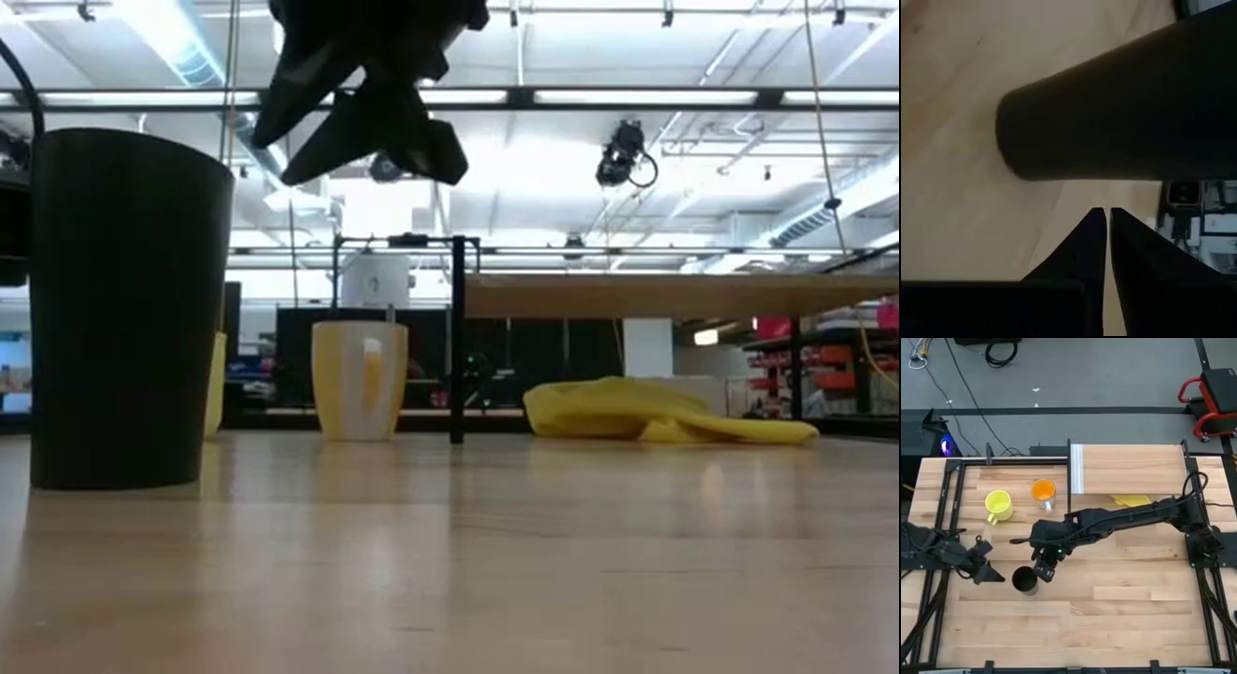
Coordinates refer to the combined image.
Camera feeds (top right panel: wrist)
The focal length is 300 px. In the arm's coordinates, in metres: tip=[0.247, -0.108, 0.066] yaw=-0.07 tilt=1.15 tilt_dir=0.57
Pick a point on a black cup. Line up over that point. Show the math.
Black cup: at (1140, 112)
Spot straight below the gripper: (963, 228)
Gap right in the image ≈ 0.007 m
Gap up in the image ≈ 0.044 m
Image right, in the arm's axes = (cos(yaw), sin(yaw)) = (cos(-0.07), sin(-0.07)) = (0.998, -0.070)
Image up, in the arm's axes = (-sin(yaw), cos(yaw)) = (0.070, 0.998)
Move = gap right × image right + gap up × image up = 0.007 × (0.998, -0.070) + 0.044 × (0.070, 0.998) = (0.010, 0.043) m
New position = tip + move = (0.247, -0.108) + (0.010, 0.043) = (0.257, -0.065) m
Distance to move = √(0.010² + 0.043²) = 0.044 m
Already lined up (within 0.02 m)? 0.044 ≥ 0.02, so no
